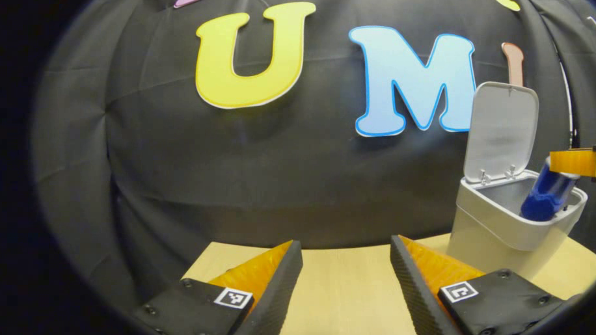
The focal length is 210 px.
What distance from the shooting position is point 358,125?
44.0cm

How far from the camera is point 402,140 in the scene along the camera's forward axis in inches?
17.02

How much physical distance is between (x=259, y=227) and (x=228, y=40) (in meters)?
0.576

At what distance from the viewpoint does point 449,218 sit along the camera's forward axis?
1.530ft

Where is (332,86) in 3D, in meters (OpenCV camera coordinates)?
(0.071, -0.205, 0.429)

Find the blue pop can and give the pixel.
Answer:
(545, 194)

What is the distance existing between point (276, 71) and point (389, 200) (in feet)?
1.479

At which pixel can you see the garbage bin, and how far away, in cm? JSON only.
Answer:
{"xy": [496, 235], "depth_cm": 17.4}

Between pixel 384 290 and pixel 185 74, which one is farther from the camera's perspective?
pixel 185 74

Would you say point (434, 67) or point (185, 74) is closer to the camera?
point (434, 67)

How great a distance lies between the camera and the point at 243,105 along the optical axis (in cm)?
46.2

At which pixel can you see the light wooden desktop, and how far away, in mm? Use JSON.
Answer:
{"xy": [347, 307], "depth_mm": 342}

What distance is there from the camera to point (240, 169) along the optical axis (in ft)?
1.709

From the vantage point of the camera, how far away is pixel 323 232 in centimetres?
54.3

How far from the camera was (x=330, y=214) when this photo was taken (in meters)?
0.521

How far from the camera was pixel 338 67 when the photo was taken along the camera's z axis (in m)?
0.415

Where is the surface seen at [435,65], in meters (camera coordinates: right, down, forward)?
(0.320, -0.280, 0.360)

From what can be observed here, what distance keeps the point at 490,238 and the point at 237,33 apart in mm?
720

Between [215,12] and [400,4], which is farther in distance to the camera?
[215,12]

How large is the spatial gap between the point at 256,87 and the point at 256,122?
9.4 centimetres
